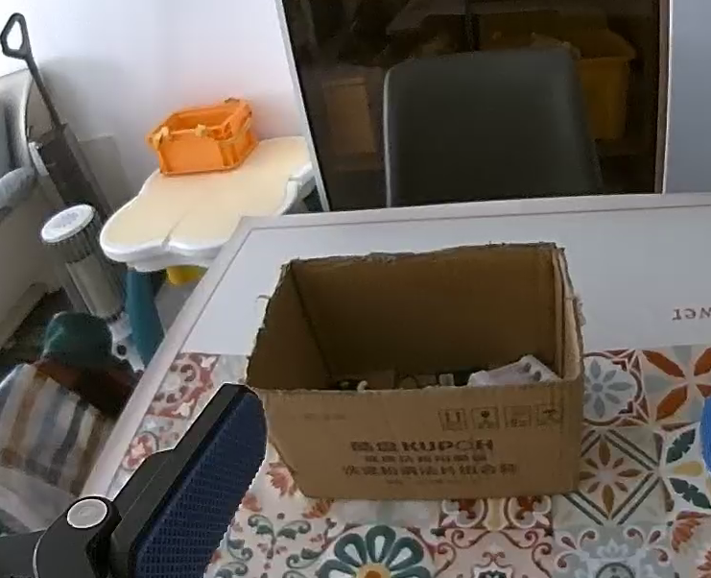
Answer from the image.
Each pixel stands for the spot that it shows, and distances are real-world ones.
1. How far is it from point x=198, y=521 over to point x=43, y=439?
Approximately 0.64 m
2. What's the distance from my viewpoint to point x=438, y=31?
Approximately 1.27 m
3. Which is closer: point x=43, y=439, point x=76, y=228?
Point x=43, y=439
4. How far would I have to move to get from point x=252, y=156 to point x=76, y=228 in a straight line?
Approximately 0.58 m
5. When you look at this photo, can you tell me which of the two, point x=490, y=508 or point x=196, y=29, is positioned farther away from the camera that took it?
Point x=196, y=29
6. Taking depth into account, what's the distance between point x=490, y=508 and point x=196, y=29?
Approximately 1.69 m
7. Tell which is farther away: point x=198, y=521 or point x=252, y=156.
Point x=252, y=156
